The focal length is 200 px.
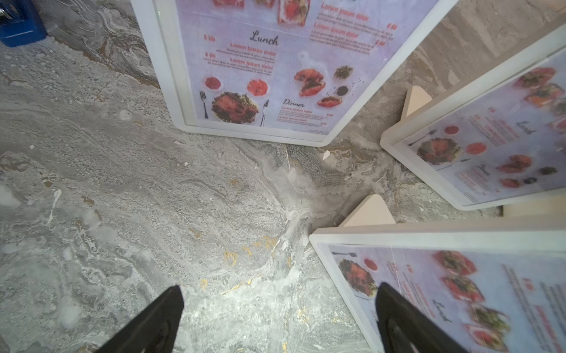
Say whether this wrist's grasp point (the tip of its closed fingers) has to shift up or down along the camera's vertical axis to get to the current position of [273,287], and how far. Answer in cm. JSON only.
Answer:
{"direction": "down", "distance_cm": 5.7}

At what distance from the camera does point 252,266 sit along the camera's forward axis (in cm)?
20.9

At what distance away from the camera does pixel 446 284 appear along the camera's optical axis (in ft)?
0.390

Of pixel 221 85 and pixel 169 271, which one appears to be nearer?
pixel 221 85

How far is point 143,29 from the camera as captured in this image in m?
0.112

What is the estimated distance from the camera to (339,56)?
0.428ft

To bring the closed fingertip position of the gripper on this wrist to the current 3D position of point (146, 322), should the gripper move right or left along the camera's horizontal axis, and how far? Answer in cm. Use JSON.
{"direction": "left", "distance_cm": 4.8}

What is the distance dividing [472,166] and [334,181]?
0.154 metres

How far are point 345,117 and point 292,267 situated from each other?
0.515 feet

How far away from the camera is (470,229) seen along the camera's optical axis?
0.099 metres

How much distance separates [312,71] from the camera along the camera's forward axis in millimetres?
141

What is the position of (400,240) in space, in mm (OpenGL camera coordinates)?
(81, -37, -131)

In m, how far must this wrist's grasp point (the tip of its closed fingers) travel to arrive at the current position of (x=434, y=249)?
0.094

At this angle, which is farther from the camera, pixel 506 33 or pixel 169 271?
pixel 506 33

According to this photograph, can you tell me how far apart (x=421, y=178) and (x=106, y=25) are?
15.41 inches

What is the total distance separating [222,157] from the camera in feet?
0.686

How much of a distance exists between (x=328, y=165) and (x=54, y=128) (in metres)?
0.268

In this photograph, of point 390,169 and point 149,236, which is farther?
point 390,169

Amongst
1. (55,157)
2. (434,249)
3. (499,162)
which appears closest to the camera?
(434,249)

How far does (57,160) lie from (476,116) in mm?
382

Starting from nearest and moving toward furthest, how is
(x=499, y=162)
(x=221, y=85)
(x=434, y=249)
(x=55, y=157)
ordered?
(x=434, y=249)
(x=221, y=85)
(x=55, y=157)
(x=499, y=162)

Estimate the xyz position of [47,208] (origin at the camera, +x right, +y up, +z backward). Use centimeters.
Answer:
(-19.9, -2.2, -17.0)

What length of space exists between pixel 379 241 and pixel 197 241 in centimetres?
16.4

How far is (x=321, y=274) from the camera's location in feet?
0.745

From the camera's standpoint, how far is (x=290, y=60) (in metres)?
0.132

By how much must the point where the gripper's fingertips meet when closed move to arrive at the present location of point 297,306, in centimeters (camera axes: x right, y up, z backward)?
(2.1, -7.9, -12.2)

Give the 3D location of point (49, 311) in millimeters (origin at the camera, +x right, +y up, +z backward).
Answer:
(-192, -103, -166)
